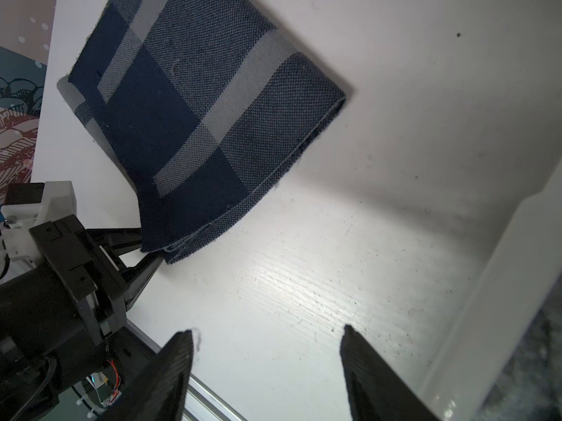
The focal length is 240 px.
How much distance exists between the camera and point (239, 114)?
0.715ft

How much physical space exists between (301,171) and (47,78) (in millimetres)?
438

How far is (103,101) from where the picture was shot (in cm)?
29.5

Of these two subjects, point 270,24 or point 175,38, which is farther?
point 175,38

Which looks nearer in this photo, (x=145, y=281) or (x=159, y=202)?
(x=145, y=281)

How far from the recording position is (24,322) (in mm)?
132

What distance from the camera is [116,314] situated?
0.171 metres

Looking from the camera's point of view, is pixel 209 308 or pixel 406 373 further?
pixel 209 308

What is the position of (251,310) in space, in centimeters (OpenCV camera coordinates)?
(-3.0, 9.4, 23.7)

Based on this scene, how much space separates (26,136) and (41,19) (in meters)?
0.183

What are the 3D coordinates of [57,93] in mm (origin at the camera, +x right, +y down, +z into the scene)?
(-343, -167, 335)

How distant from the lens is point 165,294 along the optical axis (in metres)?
0.274

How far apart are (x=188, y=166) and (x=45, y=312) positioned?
0.157 m

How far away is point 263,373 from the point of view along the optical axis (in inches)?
9.28

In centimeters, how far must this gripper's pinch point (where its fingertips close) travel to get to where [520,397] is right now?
13.2

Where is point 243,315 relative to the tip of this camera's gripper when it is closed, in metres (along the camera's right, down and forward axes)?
(-0.032, 0.050, 0.145)

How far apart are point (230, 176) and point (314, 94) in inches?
4.03

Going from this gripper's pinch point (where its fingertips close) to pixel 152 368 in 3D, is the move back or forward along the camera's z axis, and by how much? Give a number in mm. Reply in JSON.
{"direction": "back", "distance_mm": 26}

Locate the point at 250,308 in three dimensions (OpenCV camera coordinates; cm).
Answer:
(-3.1, 9.2, 23.7)

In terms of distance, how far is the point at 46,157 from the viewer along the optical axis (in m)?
0.349

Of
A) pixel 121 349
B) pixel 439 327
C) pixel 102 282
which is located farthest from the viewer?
pixel 121 349

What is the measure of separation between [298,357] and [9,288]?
22.3 centimetres

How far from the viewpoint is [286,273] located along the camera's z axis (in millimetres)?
224

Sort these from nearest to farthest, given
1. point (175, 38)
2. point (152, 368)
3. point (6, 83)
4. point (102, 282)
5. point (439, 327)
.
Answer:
point (152, 368) < point (102, 282) < point (439, 327) < point (175, 38) < point (6, 83)

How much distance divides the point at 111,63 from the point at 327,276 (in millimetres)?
351

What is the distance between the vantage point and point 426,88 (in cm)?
18.3

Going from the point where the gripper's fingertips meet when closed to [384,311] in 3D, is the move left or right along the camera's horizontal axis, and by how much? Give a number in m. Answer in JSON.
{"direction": "right", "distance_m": 0.090}
